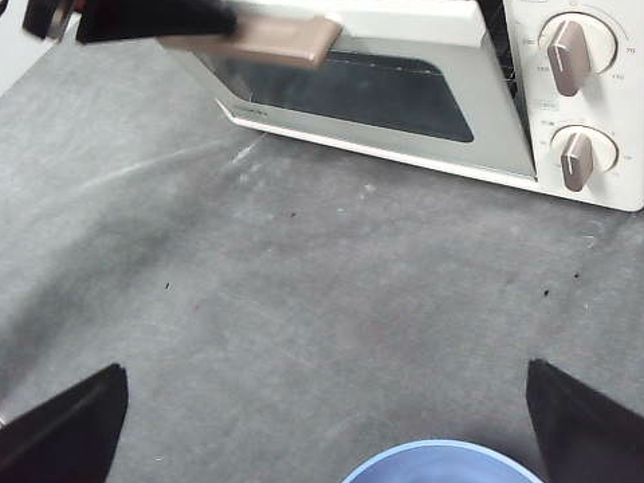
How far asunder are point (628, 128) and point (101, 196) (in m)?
0.49

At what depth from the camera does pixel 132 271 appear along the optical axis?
537mm

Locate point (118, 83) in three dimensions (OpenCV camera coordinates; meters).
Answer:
(-0.247, -0.192, 0.738)

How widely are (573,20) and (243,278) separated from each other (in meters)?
0.30

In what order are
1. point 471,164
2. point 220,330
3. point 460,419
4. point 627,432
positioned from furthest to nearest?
point 220,330 → point 471,164 → point 460,419 → point 627,432

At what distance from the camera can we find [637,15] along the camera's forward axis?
258mm

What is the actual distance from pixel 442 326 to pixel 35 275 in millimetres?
401

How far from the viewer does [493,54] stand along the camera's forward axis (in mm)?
314

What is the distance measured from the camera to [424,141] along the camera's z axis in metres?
0.43

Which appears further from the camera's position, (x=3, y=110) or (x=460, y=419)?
(x=3, y=110)

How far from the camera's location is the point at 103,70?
2.534 ft

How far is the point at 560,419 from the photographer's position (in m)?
0.10

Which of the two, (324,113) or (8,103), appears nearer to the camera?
(324,113)

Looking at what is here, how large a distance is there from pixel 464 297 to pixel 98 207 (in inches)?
15.25

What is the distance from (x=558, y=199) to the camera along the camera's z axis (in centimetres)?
41.7

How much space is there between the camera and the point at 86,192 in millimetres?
632

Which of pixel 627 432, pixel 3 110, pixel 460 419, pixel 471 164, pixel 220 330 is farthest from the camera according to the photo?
pixel 3 110

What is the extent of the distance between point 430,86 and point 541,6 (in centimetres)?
9.9

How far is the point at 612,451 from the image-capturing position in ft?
0.30

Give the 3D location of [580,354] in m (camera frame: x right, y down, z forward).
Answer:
(0.150, 0.066, 0.354)

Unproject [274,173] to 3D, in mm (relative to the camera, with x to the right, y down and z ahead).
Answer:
(-43, -61, 542)

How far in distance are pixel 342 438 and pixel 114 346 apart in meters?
0.22

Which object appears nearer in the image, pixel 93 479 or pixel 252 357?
pixel 93 479
